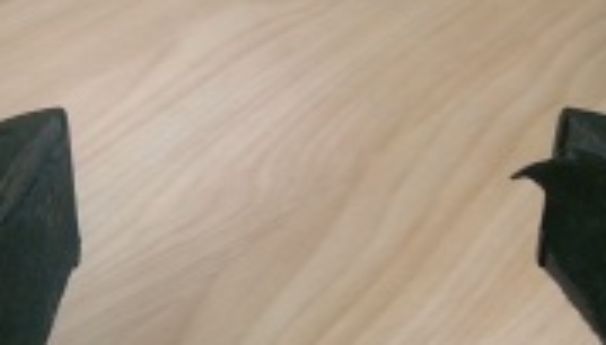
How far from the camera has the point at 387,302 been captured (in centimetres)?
29.2

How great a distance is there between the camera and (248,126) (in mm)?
315

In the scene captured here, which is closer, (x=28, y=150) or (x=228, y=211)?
(x=28, y=150)

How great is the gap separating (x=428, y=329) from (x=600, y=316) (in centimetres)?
19.8

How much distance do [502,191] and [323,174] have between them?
8.3cm

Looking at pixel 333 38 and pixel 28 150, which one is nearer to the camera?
pixel 28 150

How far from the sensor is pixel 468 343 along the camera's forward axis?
29.2 centimetres

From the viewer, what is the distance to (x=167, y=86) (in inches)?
12.38

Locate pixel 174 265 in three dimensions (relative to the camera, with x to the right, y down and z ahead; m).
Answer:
(-0.049, 0.035, 0.277)

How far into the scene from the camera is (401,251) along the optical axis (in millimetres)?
304

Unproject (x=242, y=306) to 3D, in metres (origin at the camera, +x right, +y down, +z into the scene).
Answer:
(-0.023, 0.050, 0.276)

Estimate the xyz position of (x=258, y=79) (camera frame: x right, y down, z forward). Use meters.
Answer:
(-0.020, -0.042, 0.329)

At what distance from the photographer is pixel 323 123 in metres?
0.33

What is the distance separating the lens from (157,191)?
29.0 cm

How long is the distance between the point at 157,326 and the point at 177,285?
17mm

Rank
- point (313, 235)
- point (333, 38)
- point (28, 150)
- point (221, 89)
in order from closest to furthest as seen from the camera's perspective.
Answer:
point (28, 150) → point (313, 235) → point (221, 89) → point (333, 38)

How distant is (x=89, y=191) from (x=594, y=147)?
22.1 cm

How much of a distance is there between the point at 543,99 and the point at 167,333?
21.8 cm

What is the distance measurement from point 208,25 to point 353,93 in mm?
74

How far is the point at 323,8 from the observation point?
1.180ft

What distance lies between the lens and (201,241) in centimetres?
28.4

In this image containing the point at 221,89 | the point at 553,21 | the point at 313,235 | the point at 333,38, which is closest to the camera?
the point at 313,235
